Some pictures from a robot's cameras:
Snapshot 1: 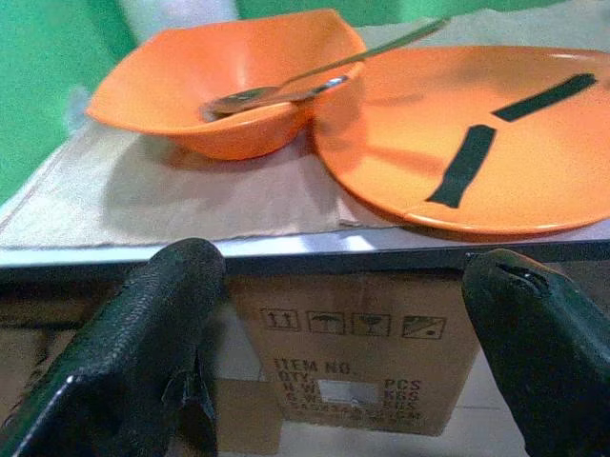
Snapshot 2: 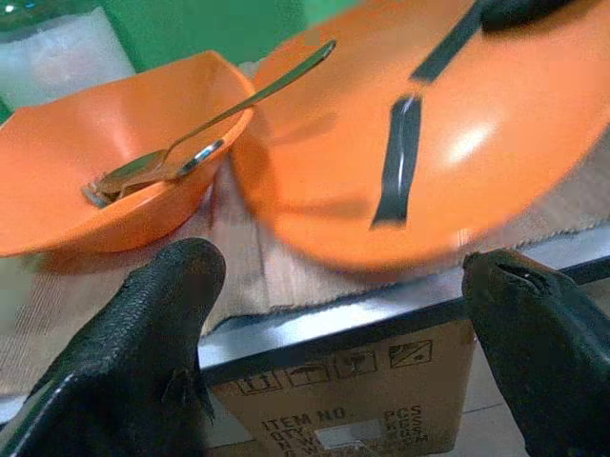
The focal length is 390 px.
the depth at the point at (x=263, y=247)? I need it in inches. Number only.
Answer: 7.8
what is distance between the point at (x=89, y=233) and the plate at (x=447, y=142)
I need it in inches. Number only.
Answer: 6.7
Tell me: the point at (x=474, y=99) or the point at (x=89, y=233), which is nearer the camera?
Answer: point at (x=89, y=233)
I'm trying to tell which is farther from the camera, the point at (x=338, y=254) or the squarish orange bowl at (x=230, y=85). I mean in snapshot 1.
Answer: squarish orange bowl at (x=230, y=85)
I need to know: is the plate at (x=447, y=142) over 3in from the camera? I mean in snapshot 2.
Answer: yep
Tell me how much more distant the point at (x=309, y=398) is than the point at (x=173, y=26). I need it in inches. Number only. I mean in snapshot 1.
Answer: 13.4
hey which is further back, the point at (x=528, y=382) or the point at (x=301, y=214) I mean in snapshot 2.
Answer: point at (x=301, y=214)
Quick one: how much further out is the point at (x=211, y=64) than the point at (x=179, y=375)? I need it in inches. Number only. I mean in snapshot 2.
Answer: 7.3
